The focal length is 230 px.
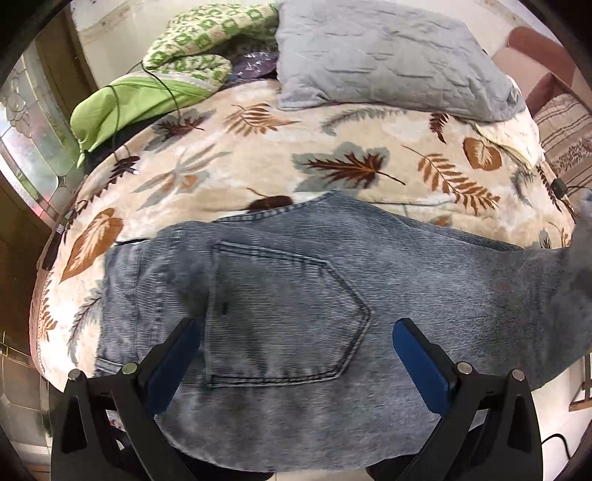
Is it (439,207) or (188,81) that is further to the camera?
(188,81)

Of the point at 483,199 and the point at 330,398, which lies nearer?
the point at 330,398

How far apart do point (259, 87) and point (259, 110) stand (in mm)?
132

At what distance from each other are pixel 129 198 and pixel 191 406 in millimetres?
337

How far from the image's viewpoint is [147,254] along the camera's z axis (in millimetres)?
183

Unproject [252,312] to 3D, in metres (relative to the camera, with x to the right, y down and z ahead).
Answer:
(-0.031, 0.042, 0.162)

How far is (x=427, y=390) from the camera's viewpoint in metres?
0.07

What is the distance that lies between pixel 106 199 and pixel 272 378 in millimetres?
413

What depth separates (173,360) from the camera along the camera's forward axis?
0.251 ft

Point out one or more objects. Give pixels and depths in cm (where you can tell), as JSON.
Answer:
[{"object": "leaf-print blanket", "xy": [333, 148], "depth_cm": 31.8}, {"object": "grey pillow", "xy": [384, 55]}, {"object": "thin black cable", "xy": [163, 84]}]

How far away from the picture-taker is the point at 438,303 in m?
0.17

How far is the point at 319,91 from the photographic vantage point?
375 millimetres

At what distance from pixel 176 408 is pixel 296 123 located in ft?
1.44

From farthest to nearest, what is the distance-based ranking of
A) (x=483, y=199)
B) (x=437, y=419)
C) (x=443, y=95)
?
(x=443, y=95) → (x=483, y=199) → (x=437, y=419)

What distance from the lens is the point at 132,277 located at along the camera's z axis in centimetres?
17.3

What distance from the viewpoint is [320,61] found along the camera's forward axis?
330 millimetres

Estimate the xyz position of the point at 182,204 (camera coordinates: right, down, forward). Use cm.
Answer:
(-13.9, -6.3, 25.3)

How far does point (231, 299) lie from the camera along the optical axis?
162 millimetres
